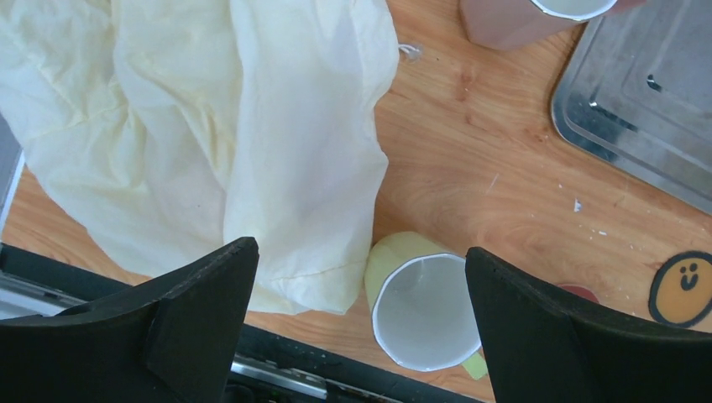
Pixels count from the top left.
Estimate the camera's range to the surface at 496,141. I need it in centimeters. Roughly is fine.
34 centimeters.

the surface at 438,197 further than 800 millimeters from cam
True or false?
False.

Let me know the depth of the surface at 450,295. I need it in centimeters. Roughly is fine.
It's about 28 centimeters away.

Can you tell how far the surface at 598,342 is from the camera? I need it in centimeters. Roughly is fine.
Somewhere near 7 centimeters.

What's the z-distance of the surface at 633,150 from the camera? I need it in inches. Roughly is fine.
Somewhere near 14 inches.

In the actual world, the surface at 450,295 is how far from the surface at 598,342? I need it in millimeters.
The distance is about 222 millimeters.

